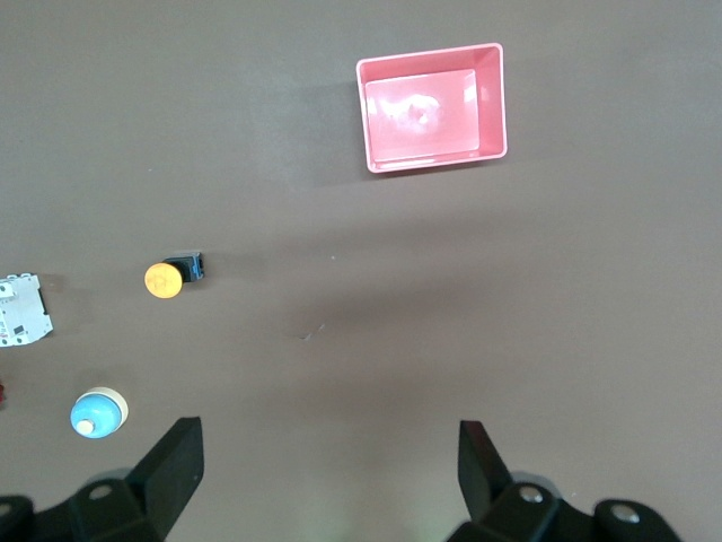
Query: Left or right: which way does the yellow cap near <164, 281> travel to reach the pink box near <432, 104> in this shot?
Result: Right
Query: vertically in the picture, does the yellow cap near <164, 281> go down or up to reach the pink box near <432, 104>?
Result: Up
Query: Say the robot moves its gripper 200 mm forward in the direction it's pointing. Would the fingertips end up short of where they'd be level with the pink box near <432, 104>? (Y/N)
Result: Y
